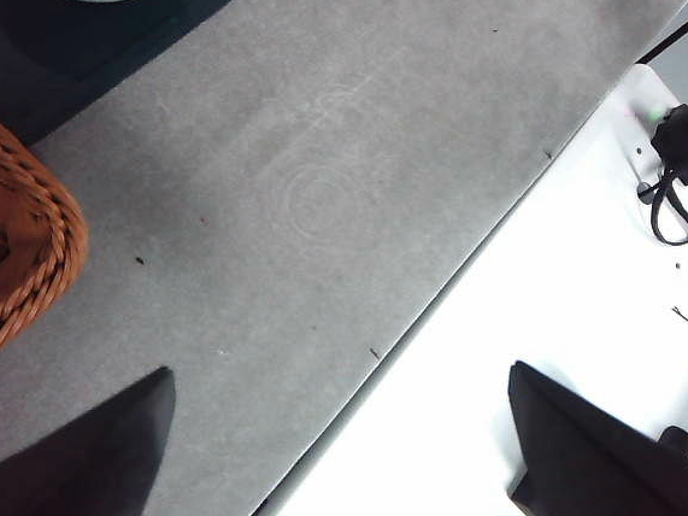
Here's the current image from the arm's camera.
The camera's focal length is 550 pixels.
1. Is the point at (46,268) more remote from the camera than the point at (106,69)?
no
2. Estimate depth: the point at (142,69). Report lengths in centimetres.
Roughly 33.4 cm.
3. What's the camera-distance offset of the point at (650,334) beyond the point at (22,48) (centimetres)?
About 14.6 cm further away.
